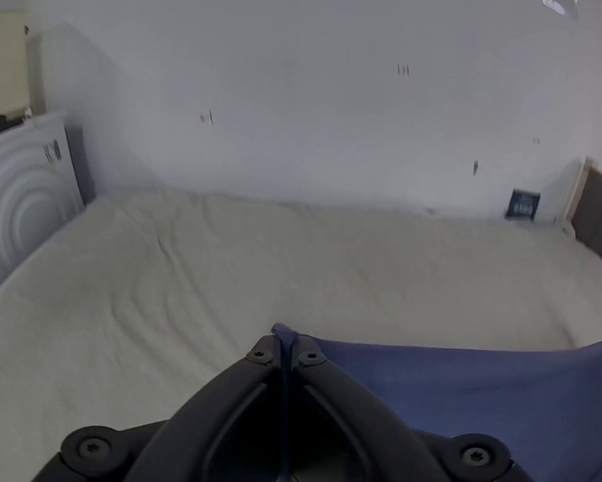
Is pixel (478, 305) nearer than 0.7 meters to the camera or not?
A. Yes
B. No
A.
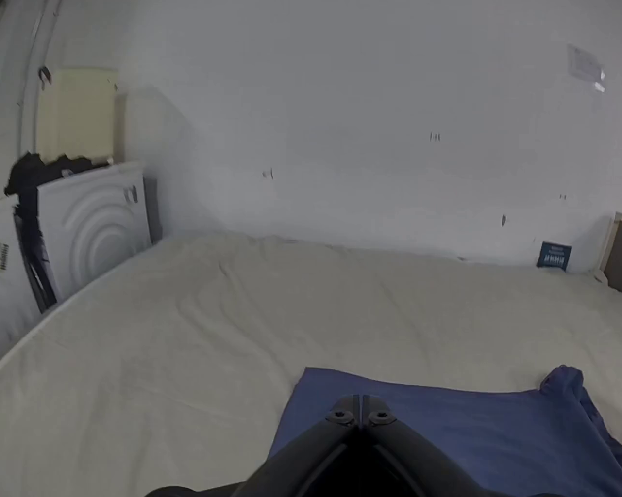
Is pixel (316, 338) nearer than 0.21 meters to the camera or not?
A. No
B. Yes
A.
